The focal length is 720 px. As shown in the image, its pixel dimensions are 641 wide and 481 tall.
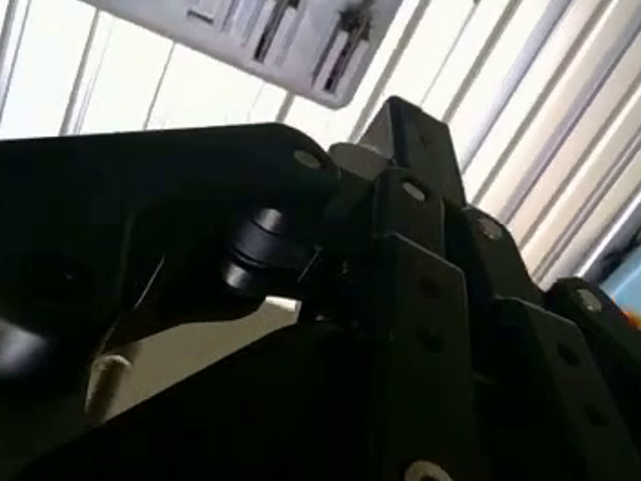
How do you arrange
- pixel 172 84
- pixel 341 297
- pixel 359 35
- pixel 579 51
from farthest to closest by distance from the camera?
pixel 172 84 > pixel 579 51 > pixel 359 35 > pixel 341 297

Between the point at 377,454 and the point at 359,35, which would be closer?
the point at 377,454

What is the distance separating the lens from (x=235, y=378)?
79 millimetres

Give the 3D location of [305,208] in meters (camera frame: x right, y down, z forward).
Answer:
(-0.002, -0.005, 0.106)

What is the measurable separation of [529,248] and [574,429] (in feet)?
1.157

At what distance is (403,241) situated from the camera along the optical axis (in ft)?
0.321

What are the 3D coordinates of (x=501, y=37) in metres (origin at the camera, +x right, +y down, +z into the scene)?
(0.090, -0.101, 0.345)

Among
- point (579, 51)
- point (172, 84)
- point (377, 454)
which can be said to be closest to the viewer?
point (377, 454)

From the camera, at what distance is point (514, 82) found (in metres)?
0.359

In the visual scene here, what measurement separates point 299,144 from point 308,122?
0.269 m

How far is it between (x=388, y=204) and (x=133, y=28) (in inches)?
11.16

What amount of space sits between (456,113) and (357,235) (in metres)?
0.278

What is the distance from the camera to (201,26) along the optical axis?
0.341m

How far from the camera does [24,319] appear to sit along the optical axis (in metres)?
0.069

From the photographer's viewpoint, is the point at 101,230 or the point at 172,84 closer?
the point at 101,230

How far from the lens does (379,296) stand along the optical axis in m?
0.087

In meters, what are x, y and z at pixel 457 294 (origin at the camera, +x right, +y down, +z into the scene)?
(0.018, 0.007, 0.094)

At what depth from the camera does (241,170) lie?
0.102m

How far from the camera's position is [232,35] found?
34.1 centimetres

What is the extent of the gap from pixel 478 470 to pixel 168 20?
1.028 feet

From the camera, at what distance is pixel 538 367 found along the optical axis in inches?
3.42

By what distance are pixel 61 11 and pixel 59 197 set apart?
0.304m

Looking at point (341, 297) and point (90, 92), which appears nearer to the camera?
point (341, 297)
